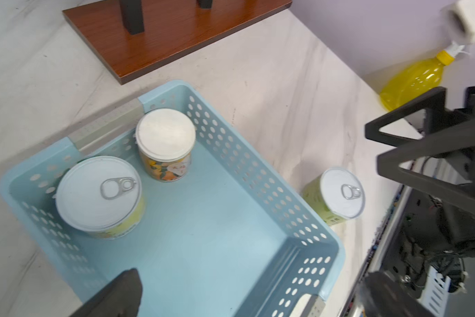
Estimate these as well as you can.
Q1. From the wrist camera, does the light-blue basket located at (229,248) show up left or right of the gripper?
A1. From the hand's current position, the light-blue basket located at (229,248) is to the left.

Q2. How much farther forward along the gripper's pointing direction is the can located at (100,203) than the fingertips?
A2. In the pointing direction, the distance still to close between the jaws and the can located at (100,203) is 12.7 centimeters.

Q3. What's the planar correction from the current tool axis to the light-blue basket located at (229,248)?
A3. The alignment correction needed for the light-blue basket located at (229,248) in the gripper frame is 3.4 centimeters left and 16.2 centimeters down.

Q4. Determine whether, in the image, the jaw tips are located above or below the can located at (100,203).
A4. The jaw tips appear below the can located at (100,203) in the image.

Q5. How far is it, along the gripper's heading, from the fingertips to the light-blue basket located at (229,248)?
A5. For the fingertips to be even with the light-blue basket located at (229,248), the arm must advance 16.4 centimeters.

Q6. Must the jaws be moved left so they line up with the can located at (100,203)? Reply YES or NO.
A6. YES

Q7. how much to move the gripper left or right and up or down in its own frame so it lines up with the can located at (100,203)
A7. The alignment correction needed for the can located at (100,203) in the gripper's frame is 15.7 centimeters left and 6.3 centimeters down.

